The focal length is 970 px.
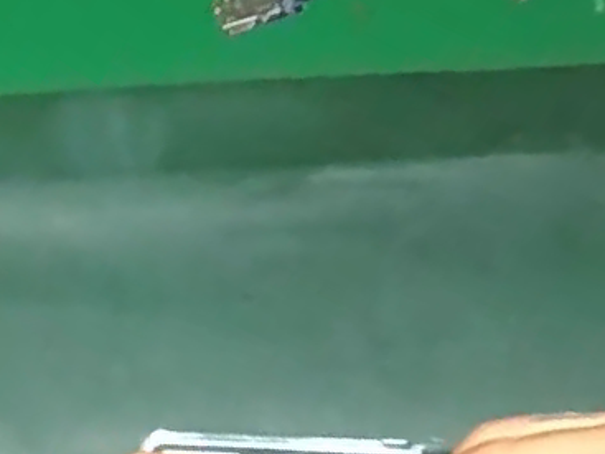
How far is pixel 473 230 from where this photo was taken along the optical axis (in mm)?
392

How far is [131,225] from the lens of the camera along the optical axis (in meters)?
0.383

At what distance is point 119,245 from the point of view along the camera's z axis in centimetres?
38.0

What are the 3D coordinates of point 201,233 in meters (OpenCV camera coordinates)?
(-0.040, 0.003, 0.385)

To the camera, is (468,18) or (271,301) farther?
(468,18)

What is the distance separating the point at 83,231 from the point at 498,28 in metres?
0.201

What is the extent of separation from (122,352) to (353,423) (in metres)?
0.090

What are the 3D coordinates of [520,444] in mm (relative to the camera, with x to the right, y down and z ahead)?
(56, 56, 261)

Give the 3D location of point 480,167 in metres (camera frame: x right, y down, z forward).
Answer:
(0.071, -0.024, 0.404)

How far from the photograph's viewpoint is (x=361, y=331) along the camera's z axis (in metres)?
0.374

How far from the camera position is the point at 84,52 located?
1.387 ft

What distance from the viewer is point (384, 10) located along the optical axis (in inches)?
17.19

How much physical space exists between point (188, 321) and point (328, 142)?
97 mm

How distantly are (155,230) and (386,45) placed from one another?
133mm

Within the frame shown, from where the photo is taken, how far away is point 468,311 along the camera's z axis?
382mm

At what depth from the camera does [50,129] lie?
395 mm

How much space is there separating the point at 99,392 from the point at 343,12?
0.652ft

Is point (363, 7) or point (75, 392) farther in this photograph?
point (363, 7)

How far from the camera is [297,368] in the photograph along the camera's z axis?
0.365m

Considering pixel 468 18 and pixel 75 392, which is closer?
pixel 75 392

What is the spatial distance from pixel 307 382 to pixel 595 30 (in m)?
0.202
